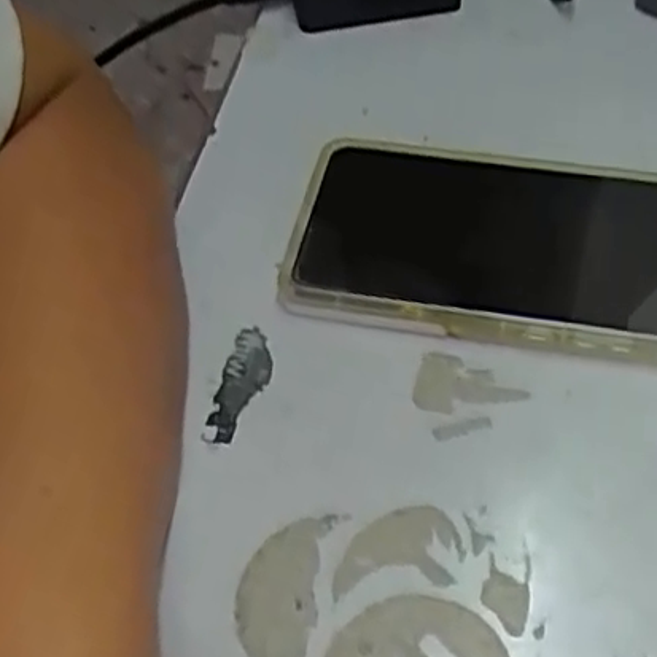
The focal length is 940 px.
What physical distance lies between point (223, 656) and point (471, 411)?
0.359 feet

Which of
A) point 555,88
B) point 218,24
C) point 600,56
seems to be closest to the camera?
point 218,24

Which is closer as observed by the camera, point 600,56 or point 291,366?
point 291,366

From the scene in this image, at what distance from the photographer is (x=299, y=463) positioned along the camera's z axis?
1.017 feet

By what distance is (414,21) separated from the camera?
0.45m

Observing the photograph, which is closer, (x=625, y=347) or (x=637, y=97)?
(x=625, y=347)

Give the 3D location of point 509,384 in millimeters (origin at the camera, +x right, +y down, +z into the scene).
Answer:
(62, 19, 319)

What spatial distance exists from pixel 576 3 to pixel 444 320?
7.90 inches

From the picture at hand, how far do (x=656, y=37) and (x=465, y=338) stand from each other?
8.57 inches

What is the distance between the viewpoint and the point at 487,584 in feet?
0.92

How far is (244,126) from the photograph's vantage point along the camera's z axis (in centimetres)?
48.7

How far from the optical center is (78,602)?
0.23 metres

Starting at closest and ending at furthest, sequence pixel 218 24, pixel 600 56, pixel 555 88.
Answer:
pixel 218 24, pixel 600 56, pixel 555 88

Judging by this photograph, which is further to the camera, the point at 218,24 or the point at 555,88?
the point at 555,88

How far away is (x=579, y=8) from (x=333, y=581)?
0.30 metres

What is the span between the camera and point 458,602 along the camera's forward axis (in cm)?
27.8

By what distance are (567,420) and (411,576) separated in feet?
0.24

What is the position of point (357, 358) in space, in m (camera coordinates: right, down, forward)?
(0.010, 0.011, 0.332)

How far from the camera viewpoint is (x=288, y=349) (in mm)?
334

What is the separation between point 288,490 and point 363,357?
0.183ft

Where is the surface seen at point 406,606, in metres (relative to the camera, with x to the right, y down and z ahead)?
(0.023, 0.082, 0.278)

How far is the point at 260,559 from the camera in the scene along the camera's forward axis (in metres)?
0.29

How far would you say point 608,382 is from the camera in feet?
1.03
